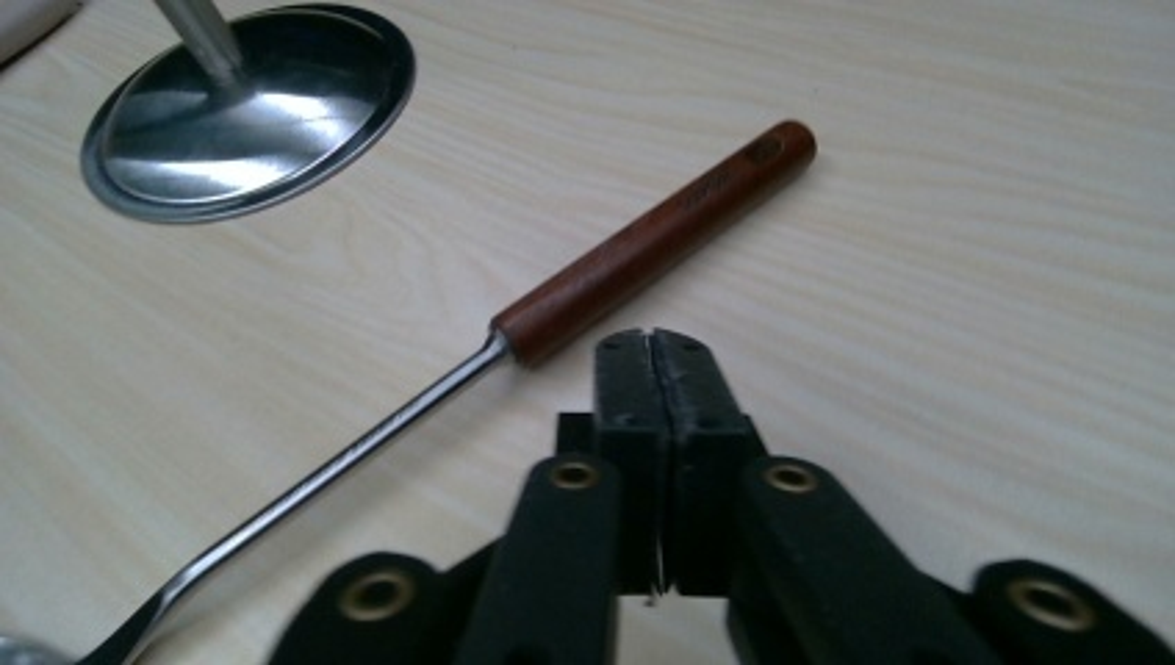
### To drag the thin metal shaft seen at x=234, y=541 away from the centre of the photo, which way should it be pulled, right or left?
left

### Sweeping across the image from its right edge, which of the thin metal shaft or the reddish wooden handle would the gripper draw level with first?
the reddish wooden handle

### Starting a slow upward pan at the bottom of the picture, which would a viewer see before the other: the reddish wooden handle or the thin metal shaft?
the thin metal shaft

